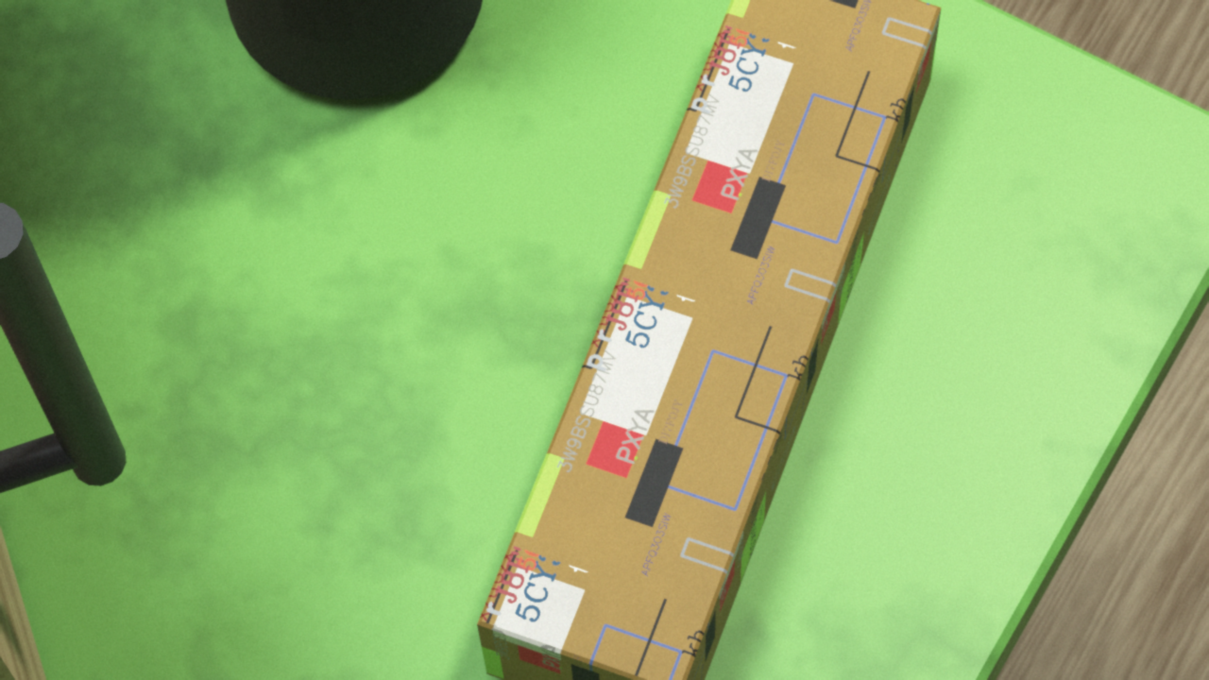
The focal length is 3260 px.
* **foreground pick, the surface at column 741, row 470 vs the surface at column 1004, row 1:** surface at column 741, row 470
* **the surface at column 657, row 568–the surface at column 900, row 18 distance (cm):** 14.2
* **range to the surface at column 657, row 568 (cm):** 69.0
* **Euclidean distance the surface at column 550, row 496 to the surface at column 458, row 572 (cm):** 4.3
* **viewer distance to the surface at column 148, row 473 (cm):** 74.1
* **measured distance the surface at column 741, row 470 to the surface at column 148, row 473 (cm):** 14.0
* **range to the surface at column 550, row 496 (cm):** 69.6
